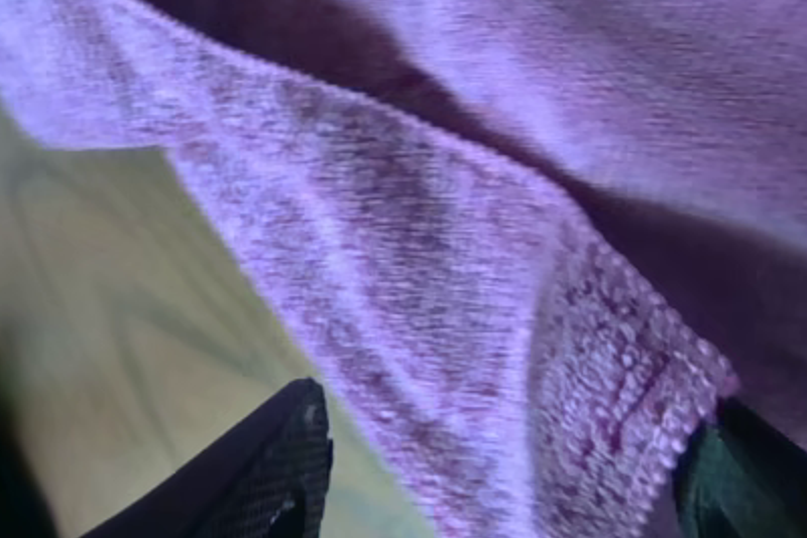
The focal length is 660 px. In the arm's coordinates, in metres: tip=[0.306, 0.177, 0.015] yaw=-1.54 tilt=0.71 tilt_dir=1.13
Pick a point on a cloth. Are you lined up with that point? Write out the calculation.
Cloth: at (458, 273)
Where the gripper would land if lowered vertically: (549, 392)
Error right in the picture ≈ -0.024 m
Error up in the picture ≈ 0.016 m
Picture right, in the arm's axes = (cos(yaw), sin(yaw)) = (cos(-1.54), sin(-1.54)) = (0.031, -1.000)
Picture up, in the arm's axes = (-sin(yaw), cos(yaw)) = (1.000, 0.031)
Move = error right * picture right + error up * picture up = -0.024 * (0.031, -1.000) + 0.016 * (1.000, 0.031) = (0.015, 0.024) m
Target = tip + move = (0.306, 0.177) + (0.015, 0.024) = (0.321, 0.201) m
Length of the move = sqrt(0.015^2 + 0.024^2) = 0.028 m
Lined up (within 0.02 m)? 0.028 >= 0.02, so no
